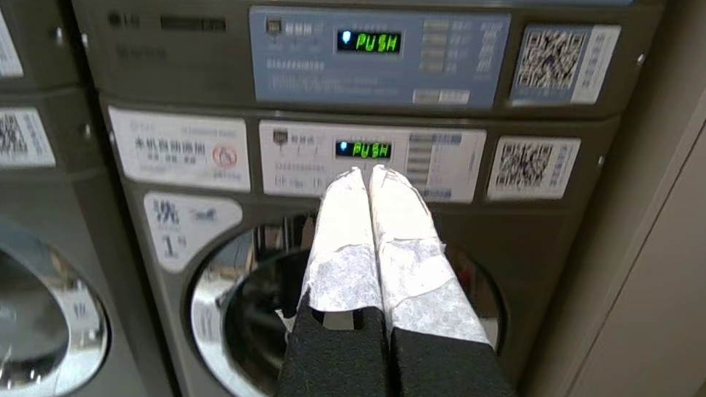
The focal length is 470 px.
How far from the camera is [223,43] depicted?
1.728 ft

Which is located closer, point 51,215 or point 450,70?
point 450,70

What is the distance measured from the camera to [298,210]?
652mm

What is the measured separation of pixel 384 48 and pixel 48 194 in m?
0.543

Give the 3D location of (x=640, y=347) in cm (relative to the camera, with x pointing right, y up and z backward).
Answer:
(45.9, -23.8, -77.6)

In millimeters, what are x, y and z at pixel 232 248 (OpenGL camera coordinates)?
(-181, -75, -704)

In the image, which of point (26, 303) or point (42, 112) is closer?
point (42, 112)

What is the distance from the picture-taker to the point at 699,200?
24.54 inches

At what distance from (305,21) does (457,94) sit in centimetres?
19.2

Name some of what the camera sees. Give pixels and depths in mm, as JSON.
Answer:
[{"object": "beige wall", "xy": [696, 265], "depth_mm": 680}]

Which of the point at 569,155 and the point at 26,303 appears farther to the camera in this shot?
the point at 26,303

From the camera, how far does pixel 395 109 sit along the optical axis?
1.855 feet

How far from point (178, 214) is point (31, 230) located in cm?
26.5

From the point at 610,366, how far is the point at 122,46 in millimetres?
876

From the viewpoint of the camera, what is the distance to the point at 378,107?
1.846ft

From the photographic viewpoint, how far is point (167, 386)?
100.0 centimetres

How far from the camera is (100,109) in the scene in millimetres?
660

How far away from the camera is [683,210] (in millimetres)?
634
